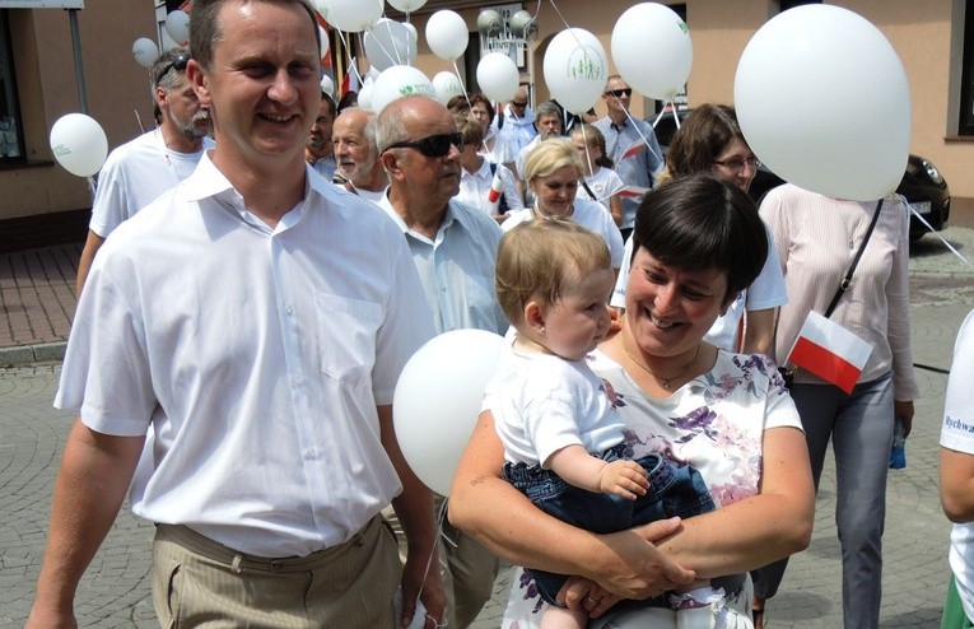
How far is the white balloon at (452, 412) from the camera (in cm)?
255.1
